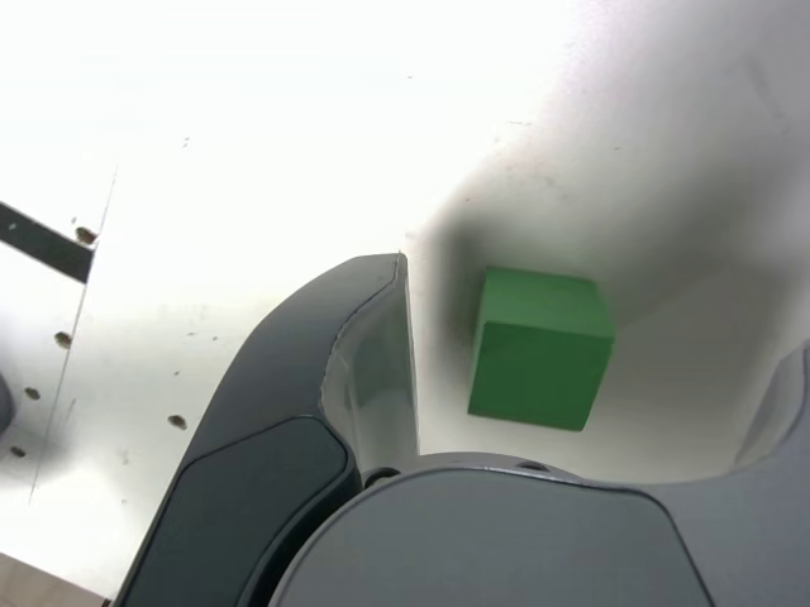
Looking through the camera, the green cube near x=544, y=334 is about 15.3 centimeters away.
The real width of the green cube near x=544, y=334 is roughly 4.1 centimeters.
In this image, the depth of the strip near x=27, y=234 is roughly 21.0 centimeters.
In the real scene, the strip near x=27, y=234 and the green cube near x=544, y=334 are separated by 21.6 centimeters, point to point.
